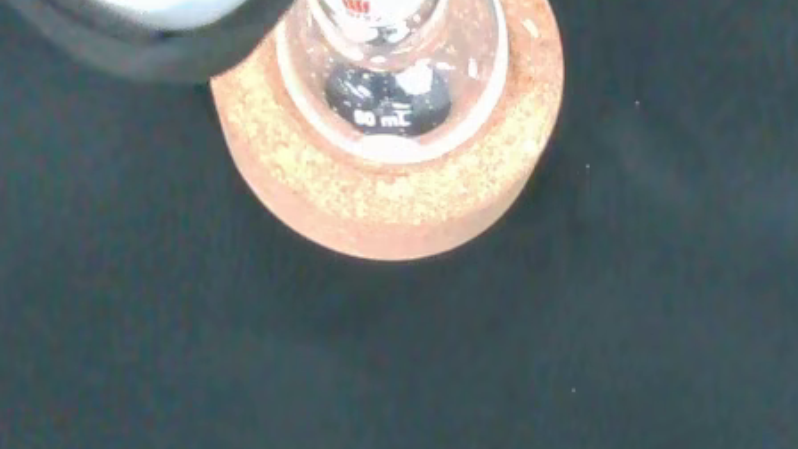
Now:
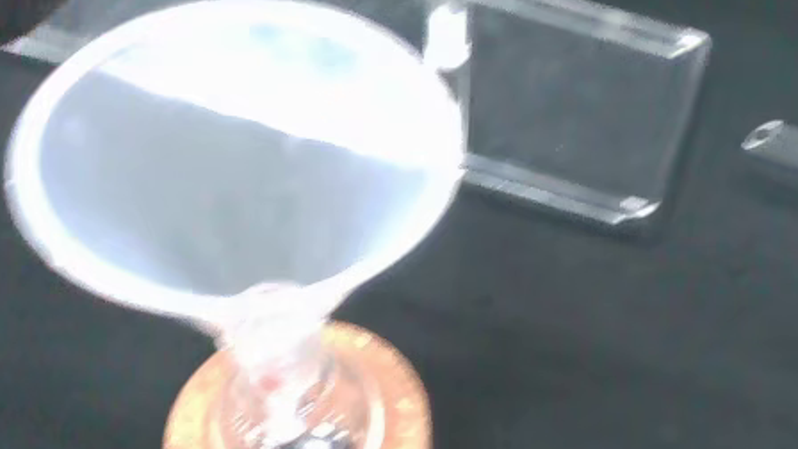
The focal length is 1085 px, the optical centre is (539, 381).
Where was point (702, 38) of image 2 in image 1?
out of view
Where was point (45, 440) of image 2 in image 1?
[26, 51]
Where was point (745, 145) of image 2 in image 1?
out of view
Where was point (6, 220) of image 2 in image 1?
out of view
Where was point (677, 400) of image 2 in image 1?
out of view
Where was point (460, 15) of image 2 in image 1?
out of view
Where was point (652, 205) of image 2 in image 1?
out of view
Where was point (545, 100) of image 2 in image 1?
out of view
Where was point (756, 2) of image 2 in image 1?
out of view
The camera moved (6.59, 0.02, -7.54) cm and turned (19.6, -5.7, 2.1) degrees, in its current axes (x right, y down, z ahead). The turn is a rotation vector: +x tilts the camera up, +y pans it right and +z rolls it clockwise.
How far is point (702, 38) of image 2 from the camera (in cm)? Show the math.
Match in image 1: out of view, so can't triangulate
Depth by eye: about 46.7 cm
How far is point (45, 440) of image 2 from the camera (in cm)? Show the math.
Match in image 1: (26, 51)
Lens distortion: small
Corrected for the turn = (26, 51) rotated by (-19.6, 5.7, -2.1) degrees = (166, 453)
Disparity in x = 166 - 45 = 121 px
Pixels from centre = 166 - 539 = -373 px
Depth = (focal length * move right - pixels from centre * move ahead) / disparity = (1085 * 6.59 - (-373) * (-7.54)) / 121 = (7150.15 - 2812.42) / 121 = 4337.73 / 121 = 35.8 cm
